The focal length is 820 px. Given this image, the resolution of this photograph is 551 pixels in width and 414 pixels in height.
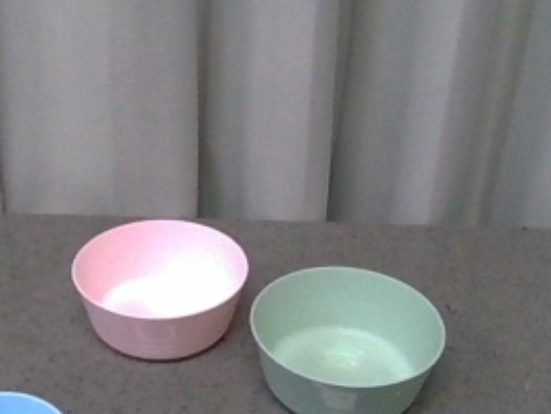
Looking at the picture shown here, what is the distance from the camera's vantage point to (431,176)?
2.331 ft

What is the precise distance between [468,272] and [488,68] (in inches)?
6.70

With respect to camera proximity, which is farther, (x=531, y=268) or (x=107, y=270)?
(x=531, y=268)

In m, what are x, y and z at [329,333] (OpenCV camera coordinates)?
(0.036, 0.086, 0.557)

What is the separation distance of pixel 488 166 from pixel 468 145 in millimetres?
39

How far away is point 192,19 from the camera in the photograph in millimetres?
639

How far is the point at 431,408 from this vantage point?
512mm

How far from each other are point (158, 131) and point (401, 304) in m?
0.251

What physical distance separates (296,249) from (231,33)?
0.598ft

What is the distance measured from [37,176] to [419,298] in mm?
349

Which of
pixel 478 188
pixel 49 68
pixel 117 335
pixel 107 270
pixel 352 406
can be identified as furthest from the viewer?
pixel 478 188

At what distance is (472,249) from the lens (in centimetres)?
68.3

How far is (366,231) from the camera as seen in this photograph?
0.701m

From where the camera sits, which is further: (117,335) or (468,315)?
(468,315)

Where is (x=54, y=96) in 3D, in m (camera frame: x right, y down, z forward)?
(-0.181, -0.090, 0.651)

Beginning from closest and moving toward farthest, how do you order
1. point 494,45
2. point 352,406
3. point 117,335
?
point 352,406 < point 117,335 < point 494,45

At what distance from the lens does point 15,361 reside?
1.724 feet

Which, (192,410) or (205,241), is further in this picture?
(205,241)

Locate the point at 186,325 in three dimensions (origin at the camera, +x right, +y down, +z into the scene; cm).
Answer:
(-5.7, 7.6, 51.4)

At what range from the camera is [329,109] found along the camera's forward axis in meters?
0.676

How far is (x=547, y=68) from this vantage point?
2.290 ft

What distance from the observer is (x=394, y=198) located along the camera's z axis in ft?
2.433

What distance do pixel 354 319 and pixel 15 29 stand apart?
0.344 m
